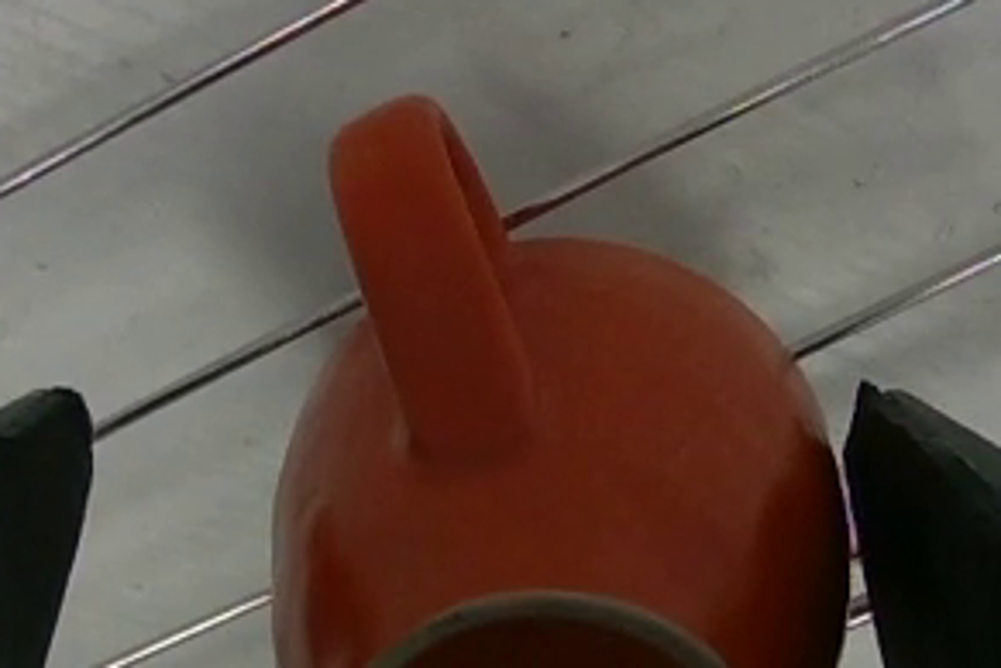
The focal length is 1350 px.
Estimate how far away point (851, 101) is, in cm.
17.1
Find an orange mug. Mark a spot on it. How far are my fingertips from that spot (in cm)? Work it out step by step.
Where the fingertips would meet: at (453, 494), depth: about 14.8 cm
Orange mug: at (562, 528), depth: about 10.9 cm
Ahead = object depth - fingertip depth = 10.9 - 14.8 = -3.9 cm
Right of the fingertips: about 1.1 cm
Down from the fingertips: about -0.4 cm
Straight-line distance = sqrt(ahead^2 + right^2 + down^2) = sqrt((-3.9)^2 + 1.1^2 + (-0.4)^2) = 4.1 cm
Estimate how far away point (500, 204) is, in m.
0.176
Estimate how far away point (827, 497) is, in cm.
13.0
